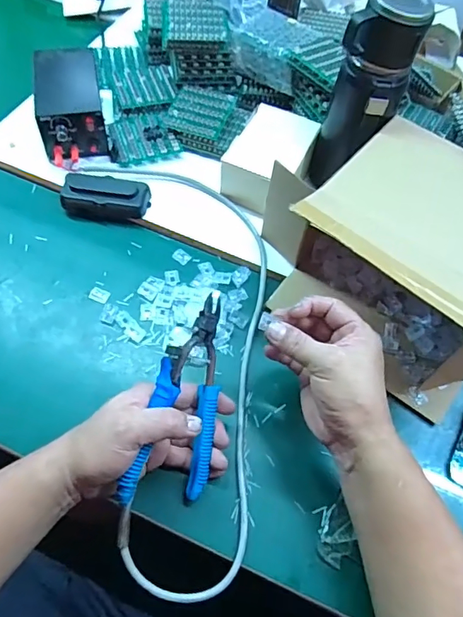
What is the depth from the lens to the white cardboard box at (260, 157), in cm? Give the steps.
Edges: (298, 115), (236, 203)
Real size across the line of sight: about 13.8 cm
Size in pixels = sqrt((298 - 236)^2 + (203 - 115)^2) = 108 px
Focal length: about 480 px
Depth = focal length * real size / size in pixels = 480 * 13.8 / 108 = 61.3 cm
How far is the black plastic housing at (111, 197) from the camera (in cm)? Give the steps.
Edges: (60, 193), (151, 203)
Real size across the line of sight: about 11.6 cm
Size in pixels = sqrt((151 - 60)^2 + (203 - 193)^2) = 92 px
Depth = focal length * real size / size in pixels = 480 * 11.6 / 92 = 60.5 cm
